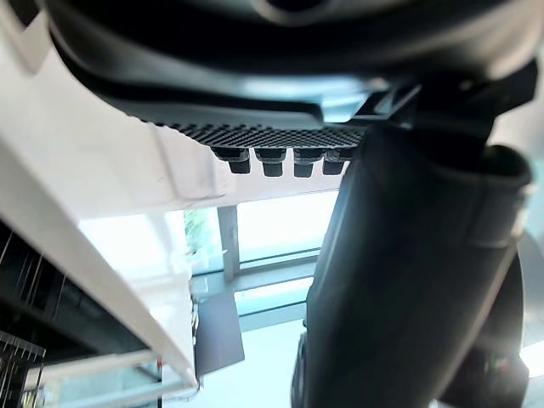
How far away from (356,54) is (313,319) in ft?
0.20

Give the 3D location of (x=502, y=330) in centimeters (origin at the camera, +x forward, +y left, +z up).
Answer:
(11.4, -10.0, -5.1)

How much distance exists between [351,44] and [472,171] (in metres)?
0.03

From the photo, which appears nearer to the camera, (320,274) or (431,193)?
(431,193)

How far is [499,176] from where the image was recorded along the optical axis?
42 mm

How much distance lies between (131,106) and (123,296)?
0.921 feet

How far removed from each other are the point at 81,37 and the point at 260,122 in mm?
35

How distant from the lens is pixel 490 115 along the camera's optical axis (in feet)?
0.15

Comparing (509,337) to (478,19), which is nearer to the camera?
(478,19)

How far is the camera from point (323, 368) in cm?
6.3

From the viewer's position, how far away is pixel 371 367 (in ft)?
0.18

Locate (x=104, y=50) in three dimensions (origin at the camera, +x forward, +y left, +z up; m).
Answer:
(0.043, 0.031, 0.029)

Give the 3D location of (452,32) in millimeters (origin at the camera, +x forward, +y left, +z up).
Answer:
(39, -26, 28)

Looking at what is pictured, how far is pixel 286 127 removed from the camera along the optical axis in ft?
0.21

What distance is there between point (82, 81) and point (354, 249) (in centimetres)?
6.5

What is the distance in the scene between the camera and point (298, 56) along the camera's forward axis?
4.2cm

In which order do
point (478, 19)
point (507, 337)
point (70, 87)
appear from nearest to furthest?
1. point (478, 19)
2. point (507, 337)
3. point (70, 87)

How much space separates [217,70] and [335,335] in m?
0.06

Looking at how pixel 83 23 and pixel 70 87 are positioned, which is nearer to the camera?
pixel 83 23

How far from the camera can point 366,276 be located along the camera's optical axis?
0.05 meters

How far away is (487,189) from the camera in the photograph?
42 mm

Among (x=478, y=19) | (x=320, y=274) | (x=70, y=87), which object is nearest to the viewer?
(x=478, y=19)

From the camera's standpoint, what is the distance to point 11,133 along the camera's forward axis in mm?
141
